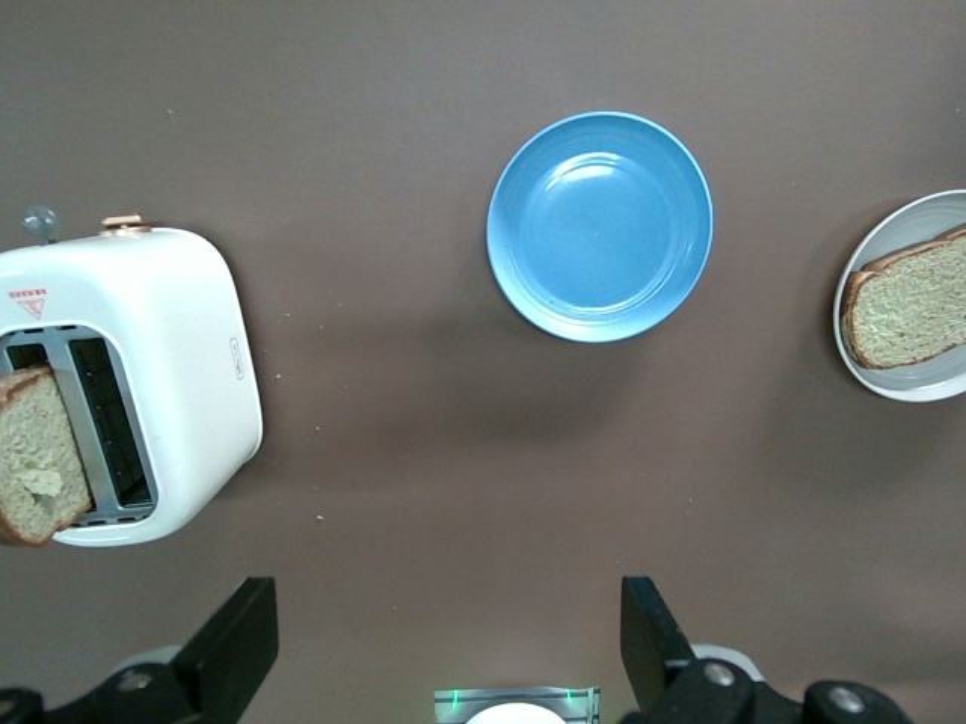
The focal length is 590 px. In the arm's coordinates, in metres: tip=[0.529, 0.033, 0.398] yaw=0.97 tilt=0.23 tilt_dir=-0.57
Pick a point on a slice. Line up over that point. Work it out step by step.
Slice: at (46, 496)
Spot straight below the gripper: (472, 299)
Gap right in the image: about -0.283 m
Gap up in the image: about -0.087 m
Image right, in the arm's axes = (cos(yaw), sin(yaw)) = (cos(0.97), sin(0.97)) = (0.565, 0.825)
Image up, in the arm's axes = (-sin(yaw), cos(yaw)) = (-0.825, 0.565)
Move = gap right * image right + gap up * image up = -0.283 * (0.565, 0.825) + (-0.087) * (-0.825, 0.565) = (-0.088, -0.283) m
Goal = tip + move = (0.529, 0.033) + (-0.088, -0.283) = (0.441, -0.250) m
Length of the move = sqrt((-0.088)^2 + (-0.283)^2) = 0.296 m
Lined up before the move (within 0.02 m)? 0.296 >= 0.02, so no
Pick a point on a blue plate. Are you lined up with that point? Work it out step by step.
Blue plate: at (598, 225)
Spot straight below the gripper: (472, 299)
Gap right in the image: about 0.115 m
Gap up in the image: about 0.067 m
Image right, in the arm's axes = (cos(yaw), sin(yaw)) = (cos(0.97), sin(0.97)) = (0.565, 0.825)
Image up, in the arm's axes = (-sin(yaw), cos(yaw)) = (-0.825, 0.565)
Move = gap right * image right + gap up * image up = 0.115 * (0.565, 0.825) + 0.067 * (-0.825, 0.565) = (0.010, 0.133) m
Goal = tip + move = (0.529, 0.033) + (0.010, 0.133) = (0.539, 0.166) m
Length of the move = sqrt(0.010^2 + 0.133^2) = 0.133 m
Lined up (within 0.02 m)? 0.133 >= 0.02, so no
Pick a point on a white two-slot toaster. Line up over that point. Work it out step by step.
White two-slot toaster: at (132, 309)
Spot straight below the gripper: (472, 299)
Gap right in the image: about -0.225 m
Gap up in the image: about 0.030 m
Image right, in the arm's axes = (cos(yaw), sin(yaw)) = (cos(0.97), sin(0.97)) = (0.565, 0.825)
Image up, in the arm's axes = (-sin(yaw), cos(yaw)) = (-0.825, 0.565)
Move = gap right * image right + gap up * image up = -0.225 * (0.565, 0.825) + 0.030 * (-0.825, 0.565) = (-0.152, -0.169) m
Goal = tip + move = (0.529, 0.033) + (-0.152, -0.169) = (0.377, -0.136) m
Length of the move = sqrt((-0.152)^2 + (-0.169)^2) = 0.227 m
Lined up before the move (within 0.02 m)? 0.227 >= 0.02, so no
